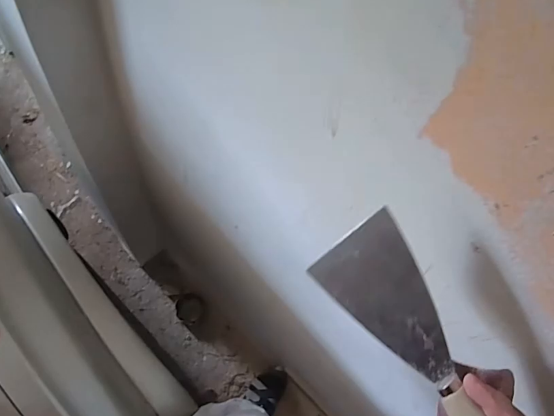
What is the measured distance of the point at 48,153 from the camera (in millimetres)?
1837

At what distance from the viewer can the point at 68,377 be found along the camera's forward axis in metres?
0.56

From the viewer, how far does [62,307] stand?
681 mm

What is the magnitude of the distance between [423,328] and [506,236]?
0.09 m

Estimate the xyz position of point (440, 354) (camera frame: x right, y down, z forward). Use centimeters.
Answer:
(10.8, 9.3, 25.1)

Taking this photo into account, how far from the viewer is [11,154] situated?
5.698 feet

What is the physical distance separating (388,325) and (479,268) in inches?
3.94

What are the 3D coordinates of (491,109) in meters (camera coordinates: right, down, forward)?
(0.121, -0.063, 0.217)

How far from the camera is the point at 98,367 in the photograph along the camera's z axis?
641 millimetres

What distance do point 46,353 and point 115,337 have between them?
0.20 metres

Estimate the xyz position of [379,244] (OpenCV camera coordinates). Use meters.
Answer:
(0.066, 0.022, 0.265)

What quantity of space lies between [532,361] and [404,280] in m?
0.17

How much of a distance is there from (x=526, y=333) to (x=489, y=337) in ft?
0.19

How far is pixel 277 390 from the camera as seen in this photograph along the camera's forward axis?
1272 mm

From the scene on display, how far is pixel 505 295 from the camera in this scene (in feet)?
0.97

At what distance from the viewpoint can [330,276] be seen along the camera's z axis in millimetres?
281

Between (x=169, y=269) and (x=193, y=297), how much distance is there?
160 mm

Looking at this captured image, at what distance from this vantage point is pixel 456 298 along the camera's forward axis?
354 mm
